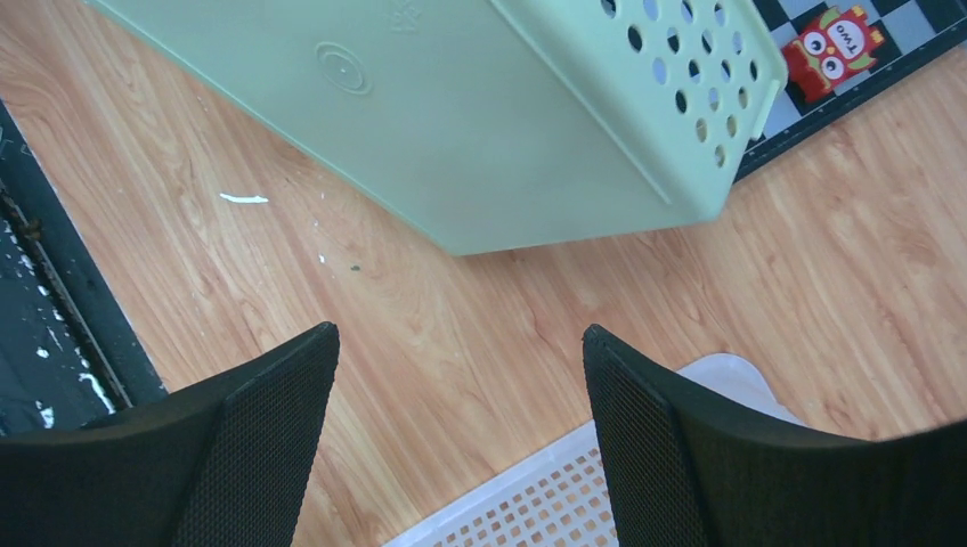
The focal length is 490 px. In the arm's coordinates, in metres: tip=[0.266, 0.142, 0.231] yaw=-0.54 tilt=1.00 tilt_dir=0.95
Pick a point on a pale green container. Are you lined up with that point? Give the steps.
Pale green container: pixel (485, 107)
Spot straight below the gripper: (435, 333)
Gap right in the picture ≈ 0.011 m
Gap up in the picture ≈ 0.083 m
Picture right, in the arm's axes = (cos(yaw), sin(yaw)) = (cos(-0.54), sin(-0.54)) = (0.858, -0.514)
Picture up, in the arm's axes = (-sin(yaw), cos(yaw)) = (0.514, 0.858)
Move = gap right × picture right + gap up × picture up = 0.011 × (0.858, -0.514) + 0.083 × (0.514, 0.858) = (0.052, 0.066) m
New position = tip + move = (0.266, 0.142) + (0.052, 0.066) = (0.318, 0.208) m
Distance to move = √(0.052² + 0.066²) = 0.084 m
Lined up (within 0.02 m)? 0.084 ≥ 0.02, so no
